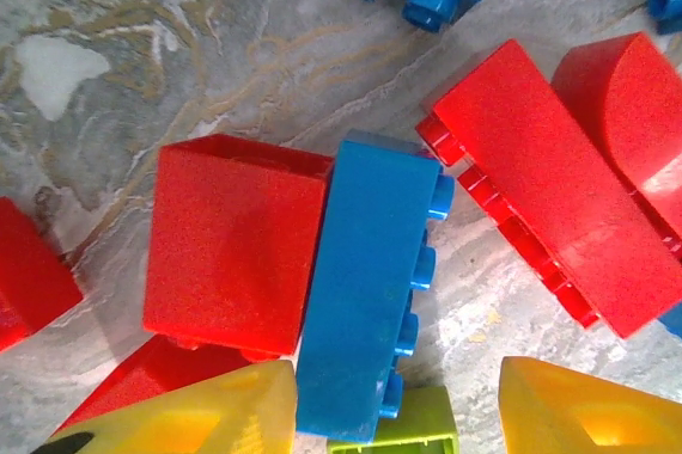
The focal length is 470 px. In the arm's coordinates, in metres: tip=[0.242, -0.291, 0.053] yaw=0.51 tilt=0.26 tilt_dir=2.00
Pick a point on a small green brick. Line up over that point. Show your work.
Small green brick: pixel (413, 453)
Where the gripper would land: (394, 375)
Offset right in the image ≈ 0.005 m
Offset up in the image ≈ -0.030 m
Image right, in the arm's axes = (cos(yaw), sin(yaw)) = (cos(0.51), sin(0.51)) = (0.873, 0.488)
Image up, in the arm's axes = (-sin(yaw), cos(yaw)) = (-0.488, 0.873)
Move = offset right × image right + offset up × image up = 0.005 × (0.873, 0.488) + (-0.030) × (-0.488, 0.873) = (0.019, -0.024) m
Goal = tip + move = (0.242, -0.291) + (0.019, -0.024) = (0.261, -0.315) m
Length of the move = √(0.019² + (-0.024)²) = 0.031 m
Lined up before moving (within 0.02 m)? 0.031 ≥ 0.02, so no
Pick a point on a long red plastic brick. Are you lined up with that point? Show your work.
Long red plastic brick: pixel (539, 177)
Where the gripper would land: (394, 375)
Offset right in the image ≈ 0.027 m
Offset up in the image ≈ 0.041 m
Image right, in the arm's axes = (cos(yaw), sin(yaw)) = (cos(0.51), sin(0.51)) = (0.873, 0.488)
Image up, in the arm's axes = (-sin(yaw), cos(yaw)) = (-0.488, 0.873)
Move = offset right × image right + offset up × image up = 0.027 × (0.873, 0.488) + 0.041 × (-0.488, 0.873) = (0.004, 0.049) m
Goal = tip + move = (0.242, -0.291) + (0.004, 0.049) = (0.246, -0.242) m
Length of the move = √(0.004² + 0.049²) = 0.049 m
Lined up (within 0.02 m)? 0.049 ≥ 0.02, so no
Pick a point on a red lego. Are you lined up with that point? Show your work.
Red lego: pixel (237, 202)
Where the gripper would land: (394, 375)
Offset right in the image ≈ -0.030 m
Offset up in the image ≈ 0.037 m
Image right, in the arm's axes = (cos(yaw), sin(yaw)) = (cos(0.51), sin(0.51)) = (0.873, 0.488)
Image up, in the arm's axes = (-sin(yaw), cos(yaw)) = (-0.488, 0.873)
Move = offset right × image right + offset up × image up = -0.030 × (0.873, 0.488) + 0.037 × (-0.488, 0.873) = (-0.044, 0.018) m
Goal = tip + move = (0.242, -0.291) + (-0.044, 0.018) = (0.198, -0.273) m
Length of the move = √((-0.044)² + 0.018²) = 0.048 m
Lined up (within 0.02 m)? 0.048 ≥ 0.02, so no
